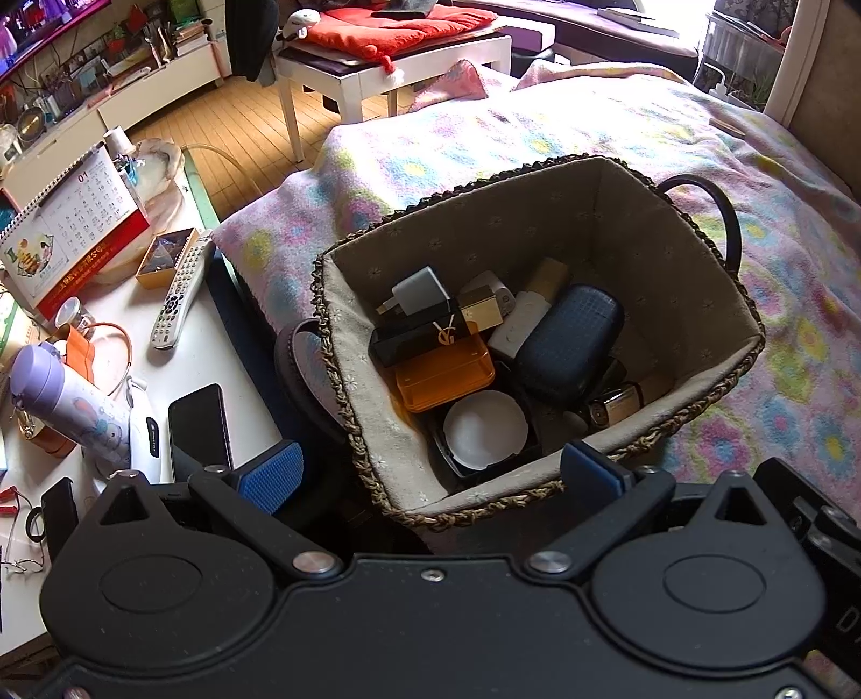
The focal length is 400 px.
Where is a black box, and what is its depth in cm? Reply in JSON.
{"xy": [415, 334], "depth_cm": 24.5}
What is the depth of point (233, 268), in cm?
47.7
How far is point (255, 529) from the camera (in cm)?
6.8
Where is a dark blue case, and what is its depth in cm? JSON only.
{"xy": [571, 339], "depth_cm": 24.2}
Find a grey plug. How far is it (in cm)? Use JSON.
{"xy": [420, 291], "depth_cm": 25.5}
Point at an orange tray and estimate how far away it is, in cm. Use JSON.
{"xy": [447, 377], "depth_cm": 24.6}
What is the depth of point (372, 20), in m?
0.66
